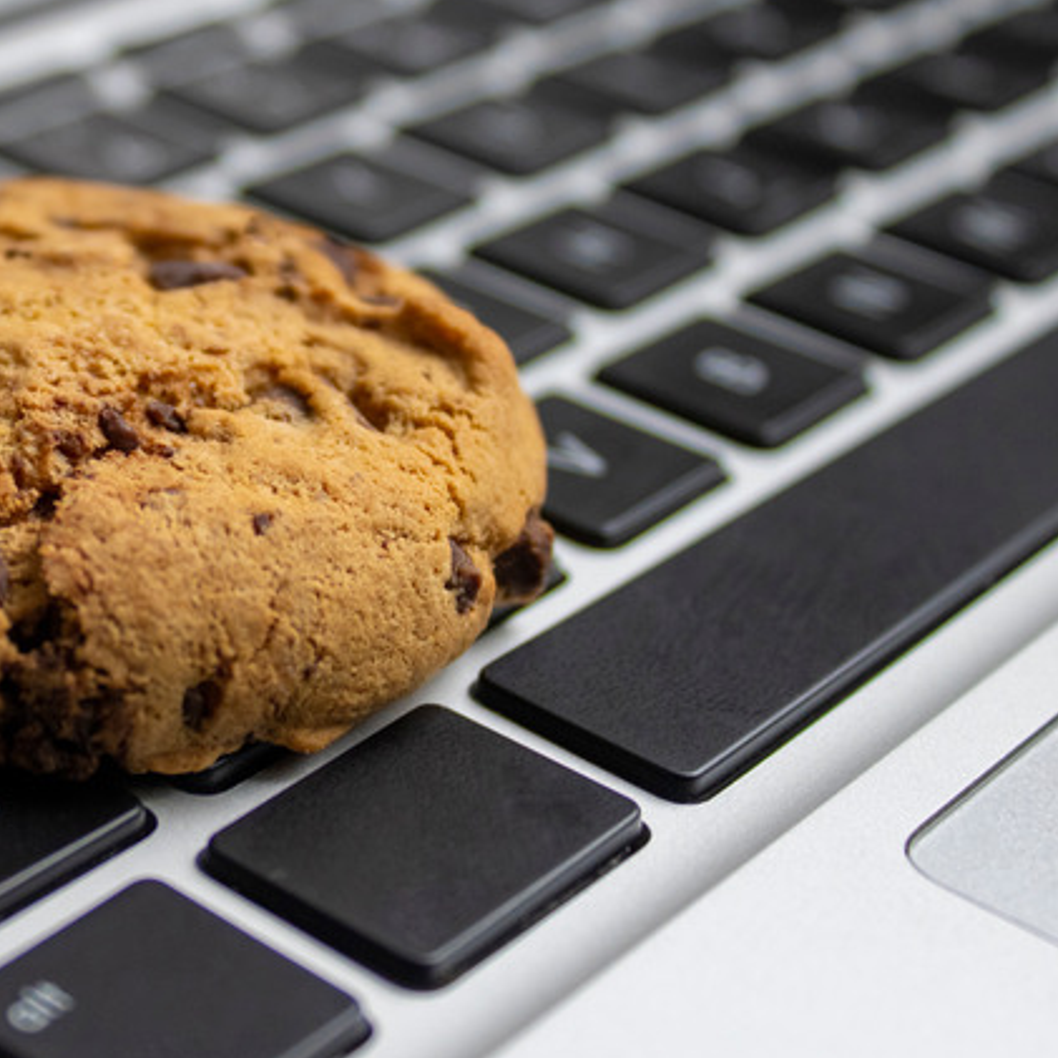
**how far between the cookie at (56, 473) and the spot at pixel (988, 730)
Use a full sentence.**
The distance separating the cookie at (56, 473) and the spot at pixel (988, 730) is roughly 5.9cm.

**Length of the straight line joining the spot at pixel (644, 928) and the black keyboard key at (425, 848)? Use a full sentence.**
The actual distance between the spot at pixel (644, 928) and the black keyboard key at (425, 848) is close to 1.3cm.

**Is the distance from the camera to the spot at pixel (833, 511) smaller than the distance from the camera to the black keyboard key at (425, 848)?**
No.

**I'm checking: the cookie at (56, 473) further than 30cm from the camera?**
No.

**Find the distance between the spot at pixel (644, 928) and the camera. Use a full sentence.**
Measured from the camera, the spot at pixel (644, 928) is 16.5cm away.

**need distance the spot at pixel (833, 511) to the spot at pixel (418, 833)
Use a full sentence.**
Going straight from the spot at pixel (833, 511) to the spot at pixel (418, 833) covers 5.3cm.

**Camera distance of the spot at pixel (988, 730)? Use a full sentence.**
From the look of it, the spot at pixel (988, 730) is 18.1cm from the camera.

